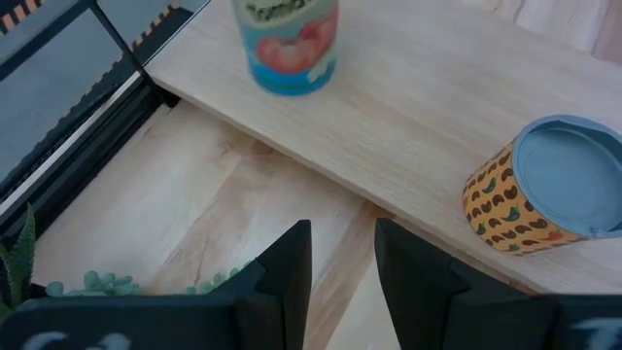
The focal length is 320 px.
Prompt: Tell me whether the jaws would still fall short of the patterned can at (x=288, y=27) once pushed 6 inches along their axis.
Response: no

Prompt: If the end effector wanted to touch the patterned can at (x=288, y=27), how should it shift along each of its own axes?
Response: 25 millimetres to the left; 75 millimetres up; 103 millimetres forward

